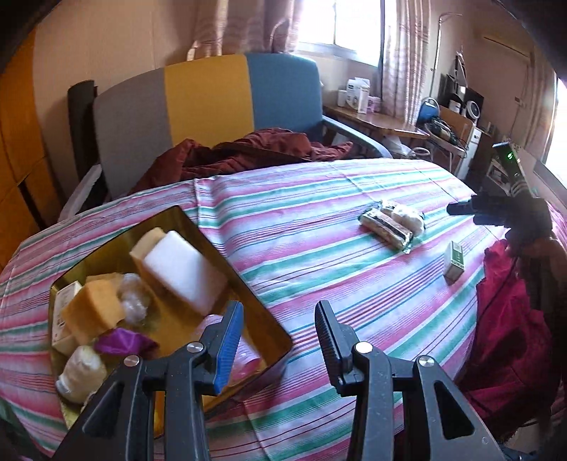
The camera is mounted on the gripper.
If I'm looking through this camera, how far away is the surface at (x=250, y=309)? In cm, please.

24.2 centimeters

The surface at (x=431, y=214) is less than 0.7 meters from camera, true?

Yes

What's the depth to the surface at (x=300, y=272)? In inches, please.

11.6 inches

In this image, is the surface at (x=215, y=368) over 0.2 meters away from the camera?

No

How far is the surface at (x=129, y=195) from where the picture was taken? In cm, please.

44.8 centimeters

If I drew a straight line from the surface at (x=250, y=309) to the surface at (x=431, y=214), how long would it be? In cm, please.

45.8 centimeters

